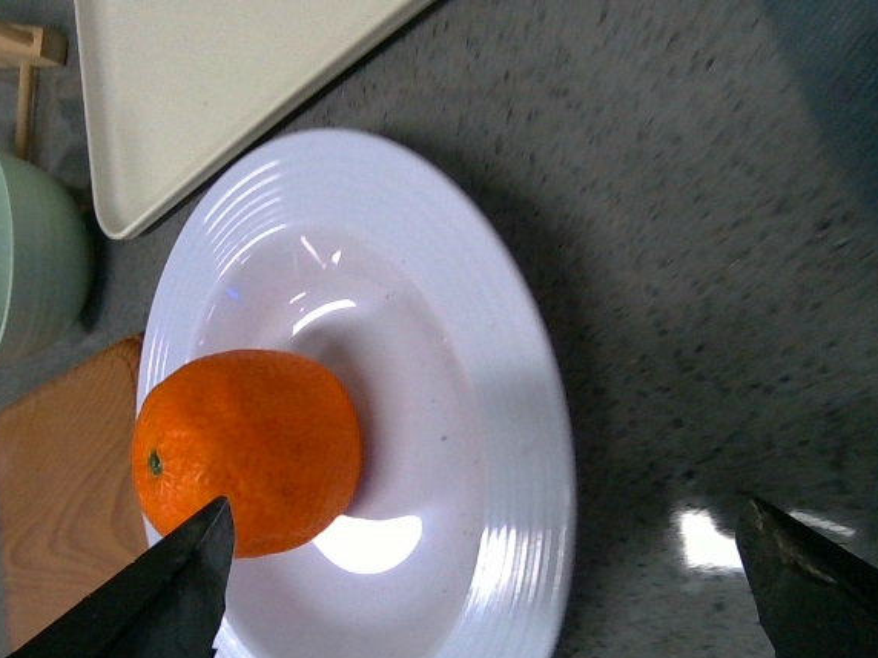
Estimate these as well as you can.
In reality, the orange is 74 mm wide.
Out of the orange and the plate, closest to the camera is the plate.
